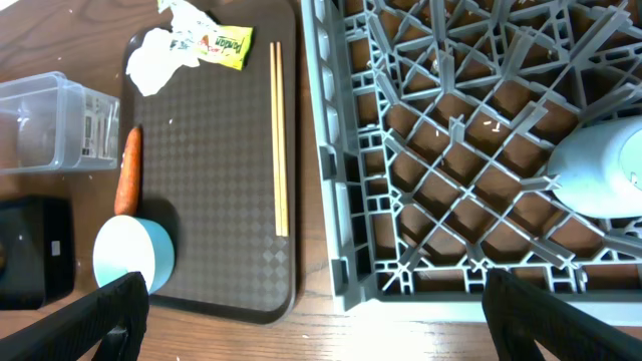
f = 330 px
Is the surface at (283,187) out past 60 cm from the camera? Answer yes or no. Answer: No.
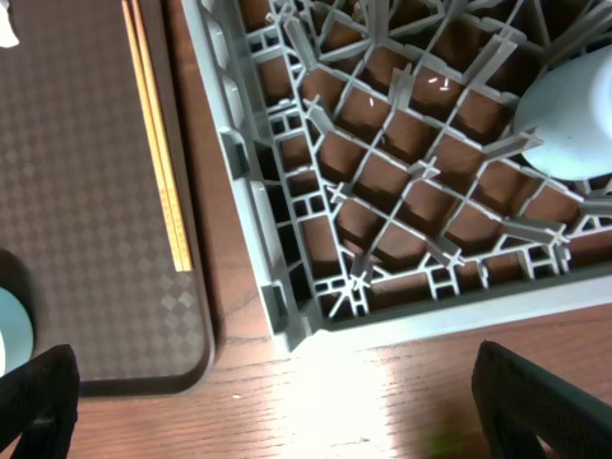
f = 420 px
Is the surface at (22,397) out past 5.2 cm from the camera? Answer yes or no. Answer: Yes.
